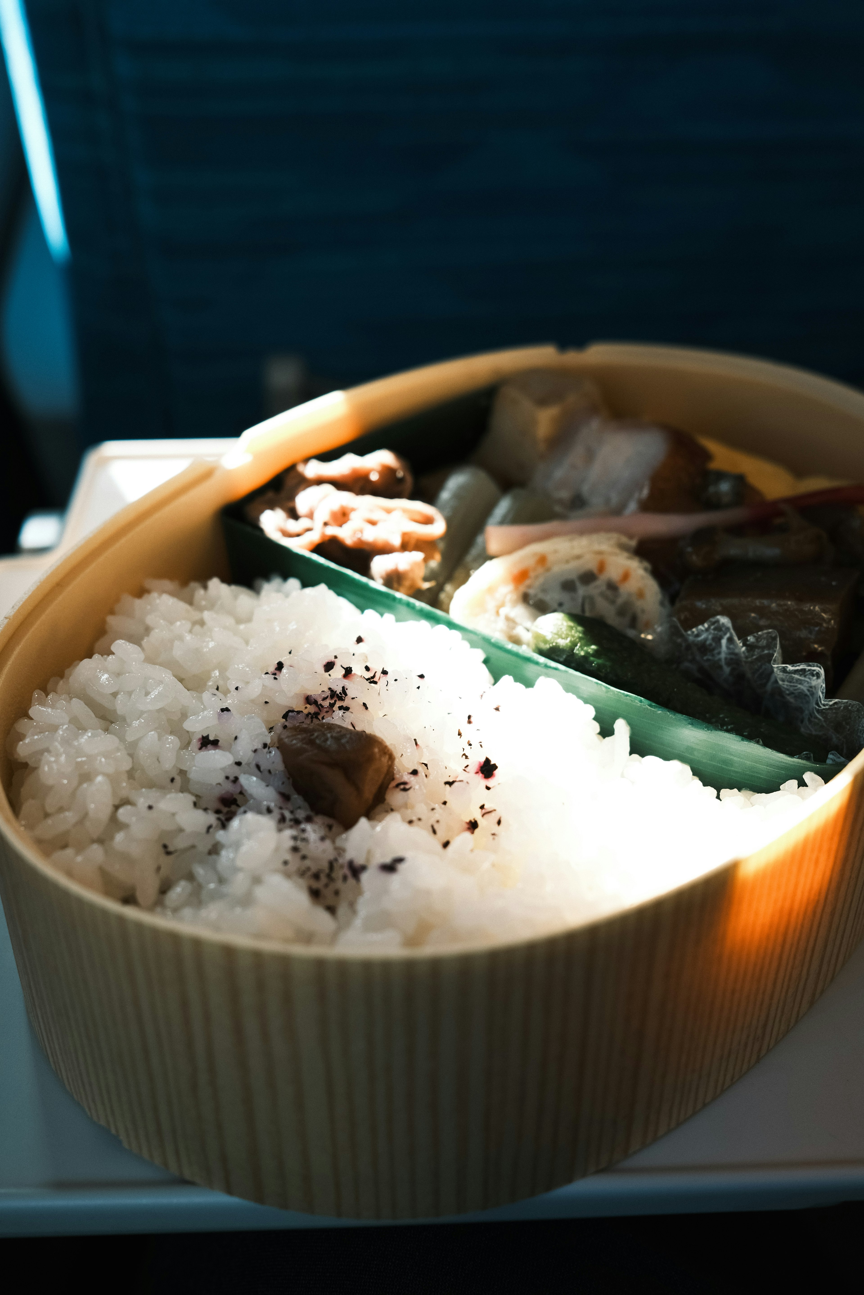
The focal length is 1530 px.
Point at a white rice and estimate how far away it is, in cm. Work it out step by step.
Pixel: (438, 800)
Edge pixels: (10, 736), (788, 826)
Apparent span = √((788 - 10)² + (826 - 736)²) = 783 px
Real span ≈ 12.2 cm
Depth = focal length · real span / apparent span = 1530 · 12.2 / 783 = 23.8 cm
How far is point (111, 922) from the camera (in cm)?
20.3
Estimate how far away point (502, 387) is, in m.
0.34
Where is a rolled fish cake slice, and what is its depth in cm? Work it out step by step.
Pixel: (561, 588)
Edge pixels: (455, 596), (654, 580)
Apparent span = √((654 - 455)² + (596 - 580)²) = 200 px
Real span ≈ 3.8 cm
Depth = focal length · real span / apparent span = 1530 · 3.8 / 200 = 29.1 cm
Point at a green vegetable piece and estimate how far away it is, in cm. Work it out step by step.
Pixel: (655, 681)
Edge pixels: (536, 624), (826, 759)
Apparent span = √((826 - 536)² + (759 - 624)²) = 320 px
Real span ≈ 5.6 cm
Depth = focal length · real span / apparent span = 1530 · 5.6 / 320 = 26.8 cm
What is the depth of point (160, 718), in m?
0.25
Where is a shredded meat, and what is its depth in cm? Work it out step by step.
Pixel: (355, 517)
Edge pixels: (264, 491), (435, 540)
Apparent span = √((435 - 264)² + (540 - 491)²) = 178 px
Real span ≈ 3.5 cm
Depth = focal length · real span / apparent span = 1530 · 3.5 / 178 = 30.1 cm
